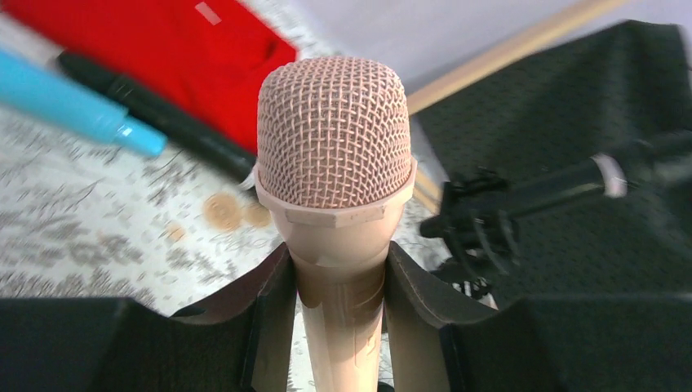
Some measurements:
1. Tell me which of the pink mic near (334, 135) and the blue mic near (74, 107) is more distant from the lens.
blue mic
2. What depth would a depth sensor at the camera report for the spot at (100, 276) in centimeters?
24.8
3. Camera distance of the spot at (575, 131) in centimeters?
53.0
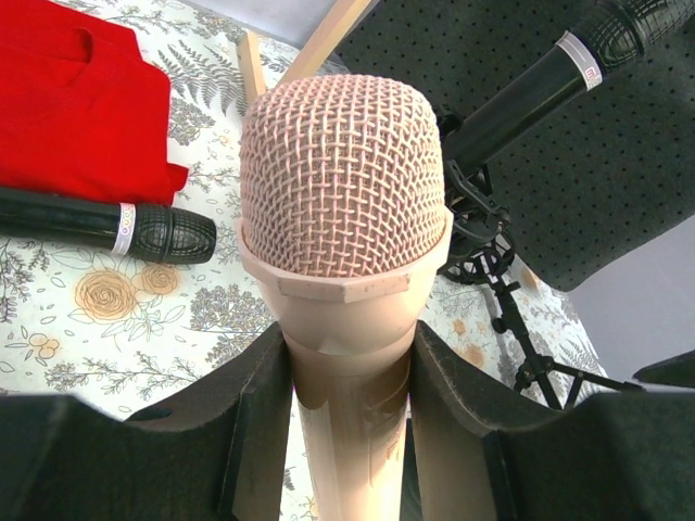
4. Tell me which of the spot at (220, 386) and the spot at (187, 213) is more distant from the lens.
spot at (187, 213)
5. What depth would a depth sensor at the camera report for the peach-pink mic near (341, 183) in centimeters?
8.6
6. Camera distance of the spot at (564, 93) in centimeters?
27.9
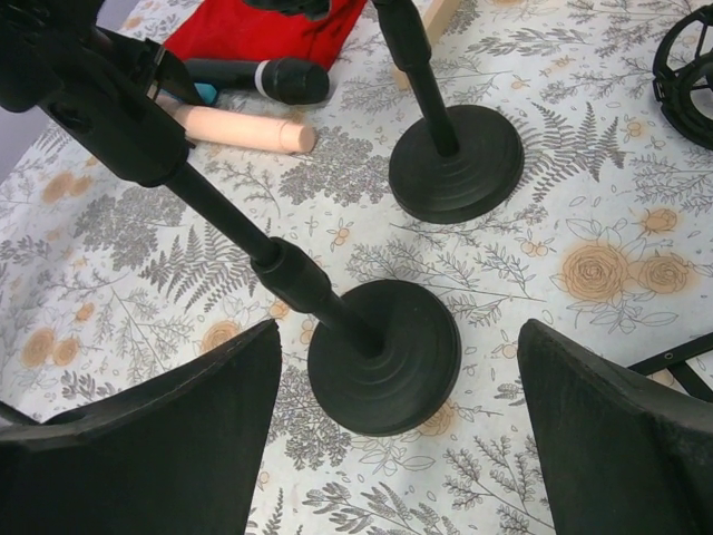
7. Tell me which of the spot at (465, 216) and the spot at (341, 155) is more distant from the lens.
spot at (341, 155)
8. What depth would a depth sensor at the camera report for the spot at (222, 284) in centimeters?
43.1
9. Camera distance of the empty stand near (383, 357) in centimeters?
31.7
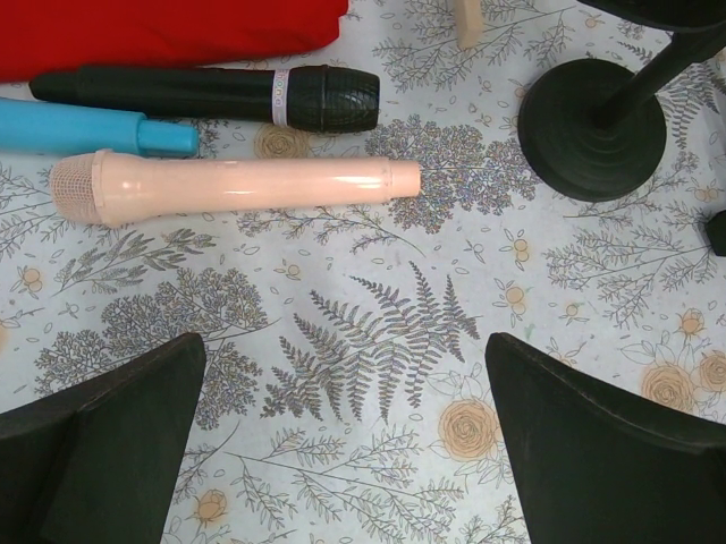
10. What depth would a depth sensor at the camera report for the red cloth near (155, 32) in centimeters?
32.9
11. Camera distance of the floral tablecloth near (360, 329) in centimeters?
33.2
